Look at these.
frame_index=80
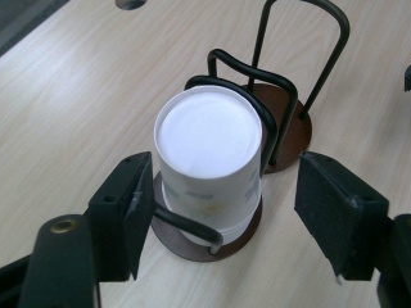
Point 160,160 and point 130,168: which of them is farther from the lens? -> point 160,160
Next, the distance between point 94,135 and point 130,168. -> about 24.1 cm
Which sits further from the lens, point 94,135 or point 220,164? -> point 94,135
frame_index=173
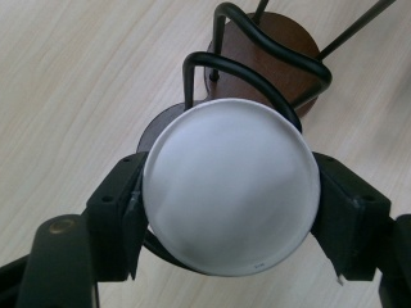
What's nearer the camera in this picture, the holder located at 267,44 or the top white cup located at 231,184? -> the top white cup
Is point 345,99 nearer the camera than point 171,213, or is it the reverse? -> point 171,213
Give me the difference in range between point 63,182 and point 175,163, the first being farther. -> about 16.0 cm
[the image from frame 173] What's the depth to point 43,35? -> about 25.0 cm
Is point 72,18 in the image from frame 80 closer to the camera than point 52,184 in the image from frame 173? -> no
